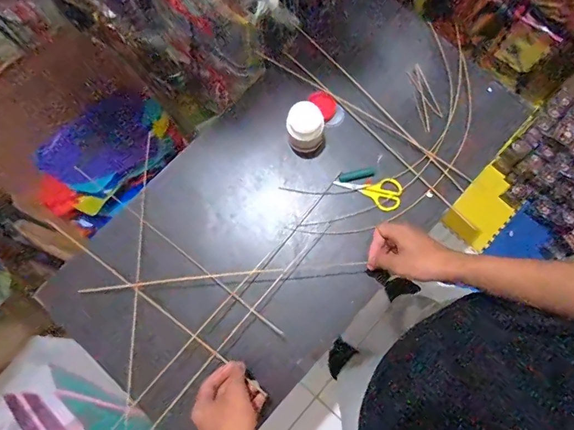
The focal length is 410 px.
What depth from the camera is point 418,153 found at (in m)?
0.677

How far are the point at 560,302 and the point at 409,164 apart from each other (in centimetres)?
32.9

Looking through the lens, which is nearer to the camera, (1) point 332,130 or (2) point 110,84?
(1) point 332,130

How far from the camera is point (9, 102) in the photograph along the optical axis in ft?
4.164

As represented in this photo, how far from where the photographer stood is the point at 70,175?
130.3cm

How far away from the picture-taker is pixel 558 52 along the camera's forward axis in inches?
45.49

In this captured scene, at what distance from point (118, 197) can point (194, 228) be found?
77.0 centimetres

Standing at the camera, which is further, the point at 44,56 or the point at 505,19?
the point at 44,56

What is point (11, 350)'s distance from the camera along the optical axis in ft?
2.878

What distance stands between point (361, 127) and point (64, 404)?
0.835 meters

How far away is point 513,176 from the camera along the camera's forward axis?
1.334 m

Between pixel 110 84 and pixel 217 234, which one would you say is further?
pixel 110 84

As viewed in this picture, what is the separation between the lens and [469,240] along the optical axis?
54.54 inches

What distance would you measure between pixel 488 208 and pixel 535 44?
536 mm

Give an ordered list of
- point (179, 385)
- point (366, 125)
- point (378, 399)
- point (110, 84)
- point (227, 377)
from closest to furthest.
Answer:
point (378, 399) → point (227, 377) → point (179, 385) → point (366, 125) → point (110, 84)

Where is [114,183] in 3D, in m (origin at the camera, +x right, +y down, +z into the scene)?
(-0.542, -0.099, 1.317)

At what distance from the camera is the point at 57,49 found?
133.9 centimetres

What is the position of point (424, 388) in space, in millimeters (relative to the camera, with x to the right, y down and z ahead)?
(164, 206, 475)

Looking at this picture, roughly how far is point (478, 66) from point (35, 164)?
1.441 m

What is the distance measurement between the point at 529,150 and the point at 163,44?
3.779ft

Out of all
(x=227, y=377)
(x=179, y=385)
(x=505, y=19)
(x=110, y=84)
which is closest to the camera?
(x=227, y=377)

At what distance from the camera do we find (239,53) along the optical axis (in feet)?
2.894

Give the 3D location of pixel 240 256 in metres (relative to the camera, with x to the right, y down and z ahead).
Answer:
(-0.073, 0.067, 0.655)
